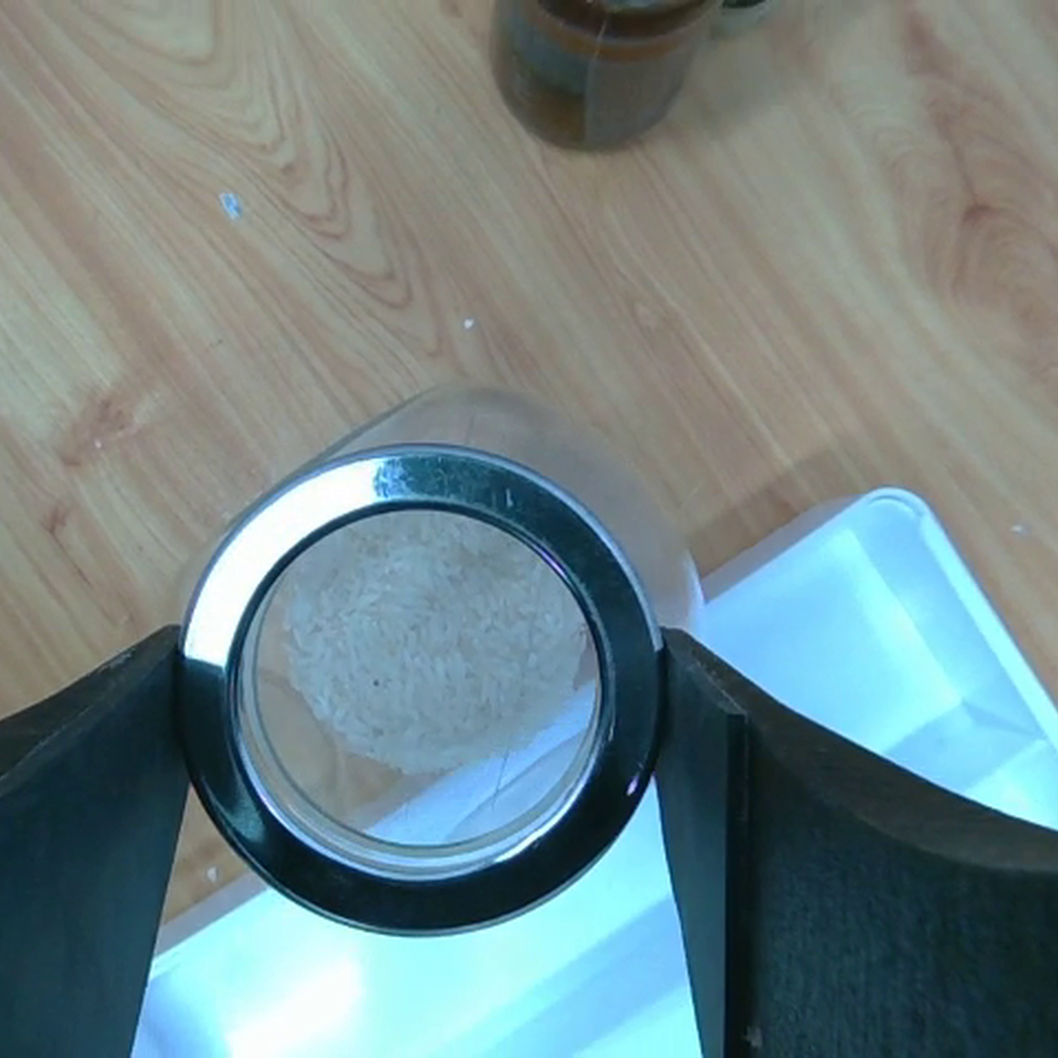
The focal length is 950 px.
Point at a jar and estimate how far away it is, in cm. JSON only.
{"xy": [441, 594], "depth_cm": 13.5}
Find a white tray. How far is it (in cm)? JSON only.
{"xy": [851, 618], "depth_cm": 28.7}
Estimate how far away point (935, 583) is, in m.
0.261
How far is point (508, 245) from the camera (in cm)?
29.5
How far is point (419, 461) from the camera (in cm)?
12.7
